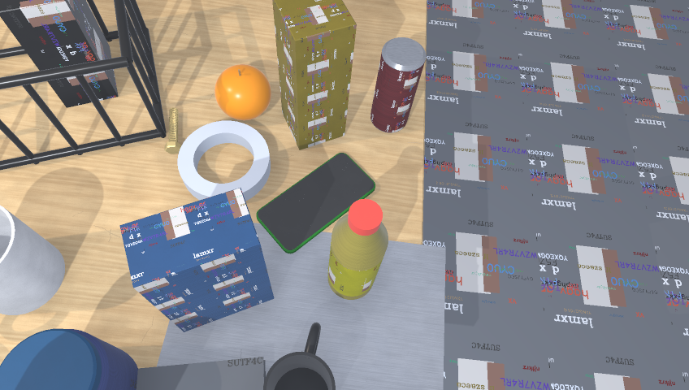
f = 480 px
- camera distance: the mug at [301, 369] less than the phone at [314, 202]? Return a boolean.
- True
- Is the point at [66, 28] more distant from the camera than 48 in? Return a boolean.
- False
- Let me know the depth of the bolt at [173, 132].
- 25.2 in.
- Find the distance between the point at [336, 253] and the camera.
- 18.2 in.
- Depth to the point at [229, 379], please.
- 19.6 in.
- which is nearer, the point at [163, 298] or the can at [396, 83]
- The point at [163, 298].
